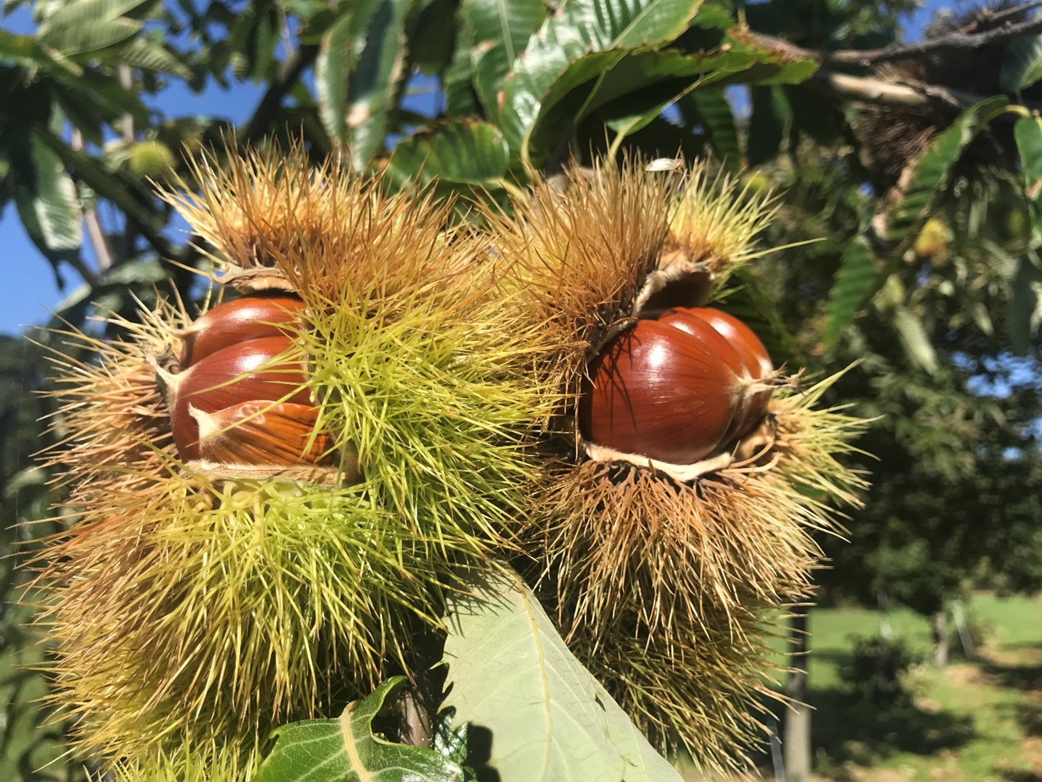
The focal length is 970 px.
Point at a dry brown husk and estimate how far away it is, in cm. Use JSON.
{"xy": [642, 522], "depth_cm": 16.9}
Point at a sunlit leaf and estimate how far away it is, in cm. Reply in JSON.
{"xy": [625, 87], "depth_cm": 20.9}
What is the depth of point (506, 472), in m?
0.168
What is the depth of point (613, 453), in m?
0.176
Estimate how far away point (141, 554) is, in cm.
15.5
